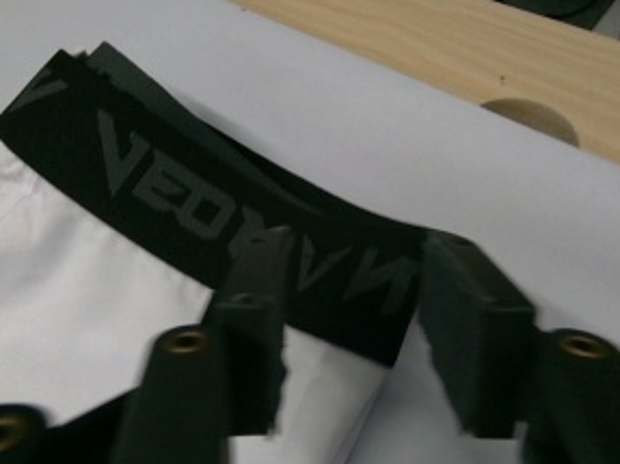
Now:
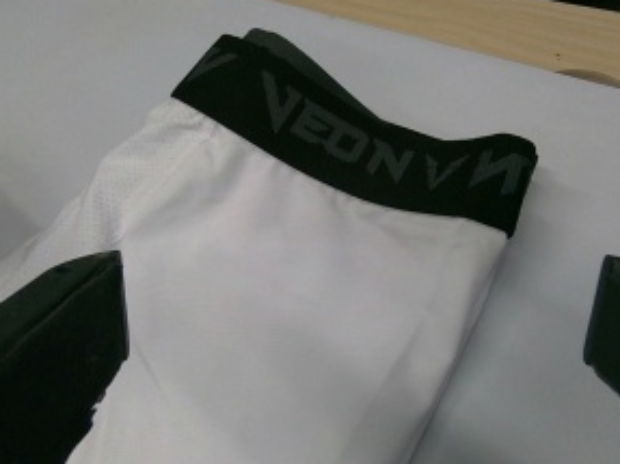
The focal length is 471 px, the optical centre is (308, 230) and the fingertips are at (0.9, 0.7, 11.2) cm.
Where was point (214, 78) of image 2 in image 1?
[39, 115]
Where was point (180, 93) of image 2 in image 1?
[0, 128]
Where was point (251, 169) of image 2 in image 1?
[82, 240]
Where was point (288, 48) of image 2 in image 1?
[137, 77]
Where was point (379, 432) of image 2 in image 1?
out of view
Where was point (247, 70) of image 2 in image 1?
[79, 107]
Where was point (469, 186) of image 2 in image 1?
[344, 298]
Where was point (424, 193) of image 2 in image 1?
[292, 294]
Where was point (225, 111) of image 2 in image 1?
[49, 161]
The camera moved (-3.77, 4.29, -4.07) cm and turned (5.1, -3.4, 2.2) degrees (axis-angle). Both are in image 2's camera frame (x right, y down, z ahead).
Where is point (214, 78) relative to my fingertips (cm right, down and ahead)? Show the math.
Same point in image 1: (39, 115)
Lens distortion: small
Corrected for the turn = (39, 115) rotated by (-5.1, 3.4, -2.2) degrees = (76, 171)
Parallax in x = 76 - 214 = -138 px
Pixels from centre = 76 - 308 = -232 px
Depth = (focal length * move right - pixels from centre * move ahead) / parallax = (471 * (-3.77) - (-232) * (-4.07)) / (-138) = (-1775.67 - 944.24) / (-138) = -2719.91 / (-138) = 19.7 cm
Right of the camera = (x - centre x) * depth / focal length = (214 - 308) * 19.7 / 471 = -3.9 cm
Down from the camera = (y - centre y) * depth / focal length = (78 - 230) * 19.7 / 471 = -6.4 cm
From the fingertips = (right, down, depth) - fingertips = (-3.9, -6.4, 19.7) - (0.9, 0.7, 11.2) = (-4.8, -7.1, 8.5) cm
Between the fingers? no
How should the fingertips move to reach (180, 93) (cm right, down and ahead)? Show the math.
Same point in image 1: (0, 128)
Lens distortion: small
Corrected for the turn = (0, 128) rotated by (-5.1, 3.4, -2.2) degrees = (40, 185)
Parallax in x = 40 - 180 = -140 px
Pixels from centre = 40 - 308 = -268 px
Depth = (focal length * move right - pixels from centre * move ahead) / parallax = (471 * (-3.77) - (-268) * (-4.07)) / (-140) = (-1775.67 - 1090.76) / (-140) = -2866.43 / (-140) = 20.5 cm
Right of the camera = (x - centre x) * depth / focal length = (180 - 308) * 20.5 / 471 = -5.6 cm
Down from the camera = (y - centre y) * depth / focal length = (93 - 230) * 20.5 / 471 = -6.0 cm
From the fingertips = (right, down, depth) - fingertips = (-5.6, -6.0, 20.5) - (0.9, 0.7, 11.2) = (-6.5, -6.7, 9.3) cm
Between the fingers? no
